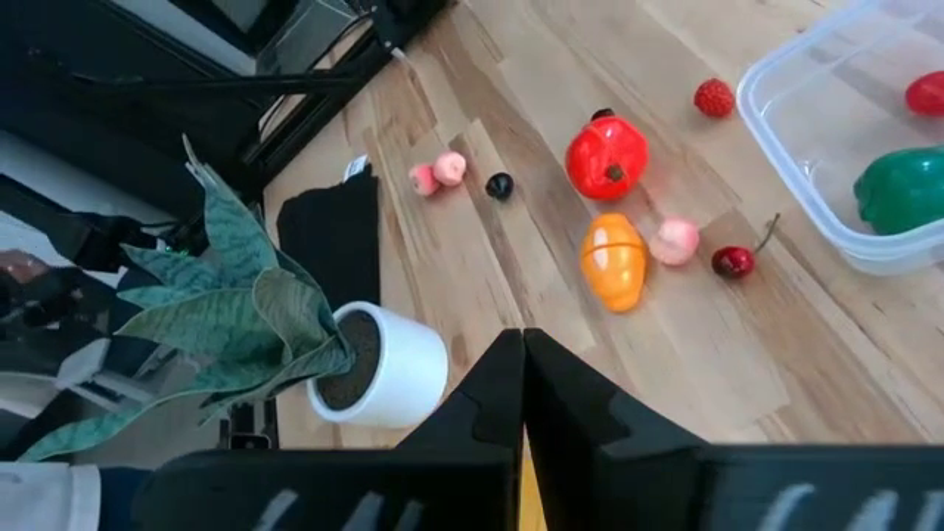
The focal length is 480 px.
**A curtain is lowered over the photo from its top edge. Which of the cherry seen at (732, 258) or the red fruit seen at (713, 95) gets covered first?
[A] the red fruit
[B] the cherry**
A

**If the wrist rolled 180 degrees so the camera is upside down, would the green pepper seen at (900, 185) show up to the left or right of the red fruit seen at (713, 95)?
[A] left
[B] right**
A

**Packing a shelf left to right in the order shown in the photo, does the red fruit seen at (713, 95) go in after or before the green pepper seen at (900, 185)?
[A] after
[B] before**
B

